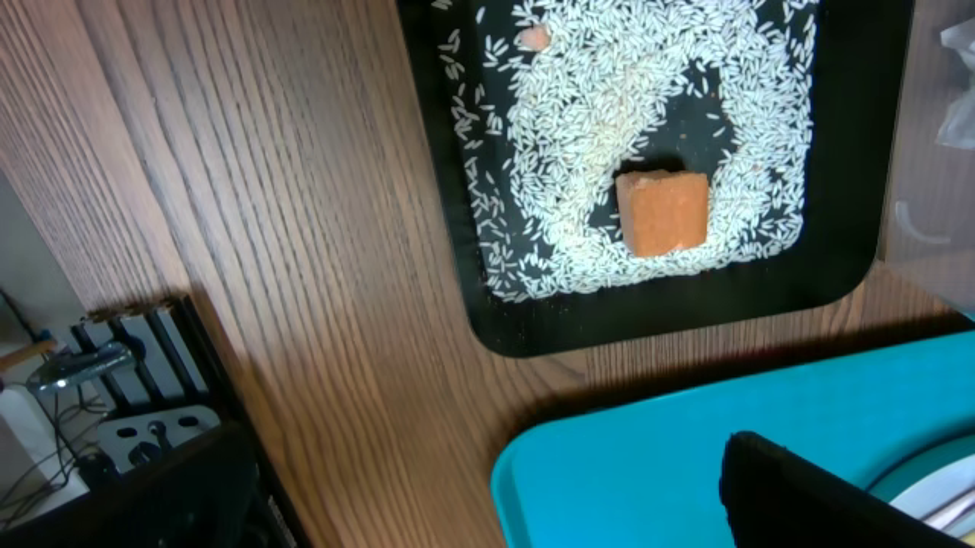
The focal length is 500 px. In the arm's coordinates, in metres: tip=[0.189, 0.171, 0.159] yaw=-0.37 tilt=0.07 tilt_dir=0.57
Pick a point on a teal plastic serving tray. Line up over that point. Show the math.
Teal plastic serving tray: pixel (604, 480)
Where the gripper would land: (473, 215)
Gap right in the picture ~ 0.086 m
Gap up in the picture ~ -0.181 m
Picture right, in the arm's axes = (cos(yaw), sin(yaw)) = (cos(-0.37), sin(-0.37)) = (0.932, -0.362)
Picture up, in the arm's axes = (-sin(yaw), cos(yaw)) = (0.362, 0.932)
Move = gap right * picture right + gap up * picture up = 0.086 * (0.932, -0.362) + (-0.181) * (0.362, 0.932) = (0.015, -0.200) m
Goal = tip + move = (0.189, 0.171) + (0.015, -0.200) = (0.204, -0.029) m
Distance to move = sqrt(0.015**2 + (-0.200)**2) = 0.201 m
Lined up already (within 0.02 m)? 0.201 >= 0.02, so no
